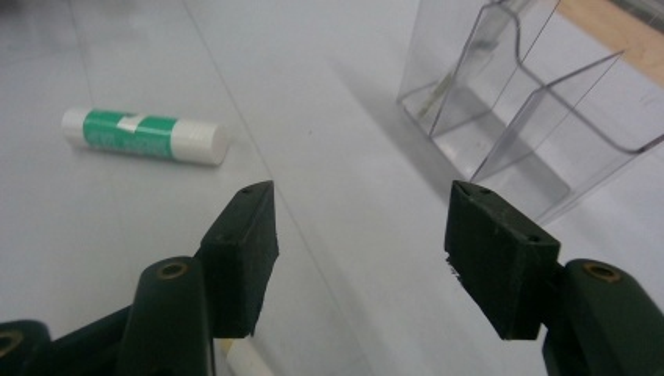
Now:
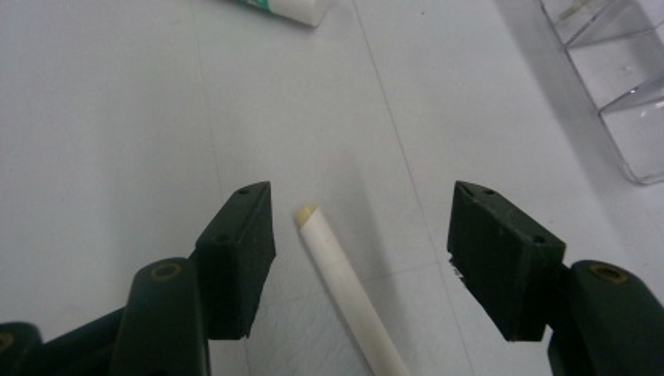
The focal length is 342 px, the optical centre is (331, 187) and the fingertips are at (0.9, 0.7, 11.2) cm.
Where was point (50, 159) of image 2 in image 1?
out of view
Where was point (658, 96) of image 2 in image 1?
[509, 161]
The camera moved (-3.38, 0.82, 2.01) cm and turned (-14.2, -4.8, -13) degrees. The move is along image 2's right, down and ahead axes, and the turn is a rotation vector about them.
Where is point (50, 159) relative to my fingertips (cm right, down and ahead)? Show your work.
Match in image 1: out of view, so can't triangulate
Estimated depth ≈ 16.8 cm
Right of the camera ≈ -14.0 cm
Down from the camera ≈ -1.4 cm
From the fingertips = (right, down, depth) − fingertips = (-14.0, -1.4, 16.8) − (0.9, 0.7, 11.2) = (-14.9, -2.1, 5.6) cm
Between the fingers? no
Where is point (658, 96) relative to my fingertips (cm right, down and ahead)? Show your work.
Match in image 1: (509, 161)
Lens distortion: small
Without the rotation = (509, 161) rotated by (14.2, 4.8, 13) degrees = (566, 118)
Parallax in x = 566 − 658 = -92 px
Pixels from centre = 566 − 331 = 235 px
Depth = (focal length × move right − pixels from centre × move ahead) ÷ parallax = (342 × (-3.38) − 235 × 2.01) ÷ (-92) = (-1155.96 − 472.35) ÷ (-92) = -1628.31 ÷ (-92) = 17.7 cm
Right of the camera ≈ 17.1 cm
Down from the camera ≈ -4.7 cm
From the fingertips = (right, down, depth) − fingertips = (17.1, -4.7, 17.7) − (0.9, 0.7, 11.2) = (16.2, -5.4, 6.5) cm
Between the fingers? no
